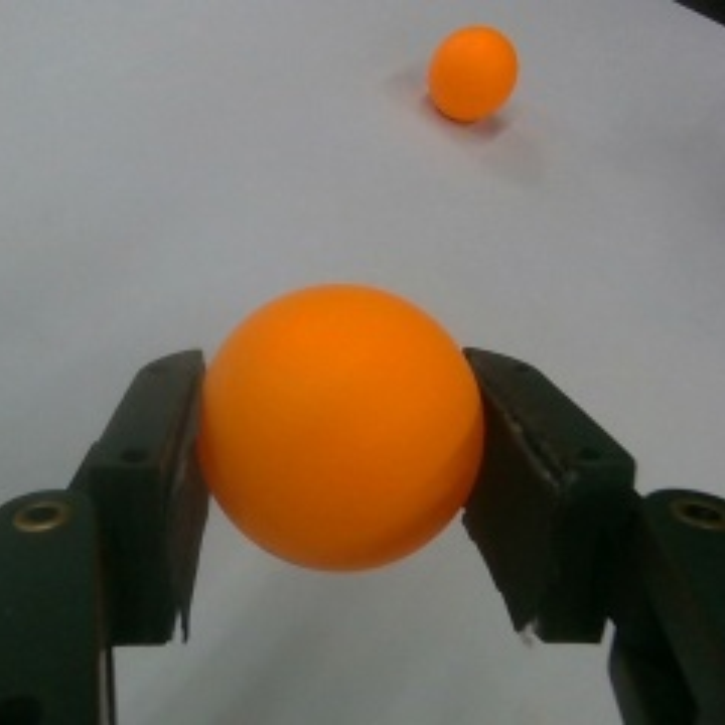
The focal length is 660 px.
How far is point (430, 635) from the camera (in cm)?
16.9
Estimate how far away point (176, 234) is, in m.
0.236
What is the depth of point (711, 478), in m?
0.215
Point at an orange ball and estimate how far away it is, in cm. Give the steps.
Position in the image: (475, 55)
Endpoints: (430, 75), (515, 75)
Apparent size = 515 - 430 = 85 px
Real size ≈ 3.6 cm
Distance from the camera = focal length * real size / apparent size = 660 * 3.6 / 85 = 28.0 cm
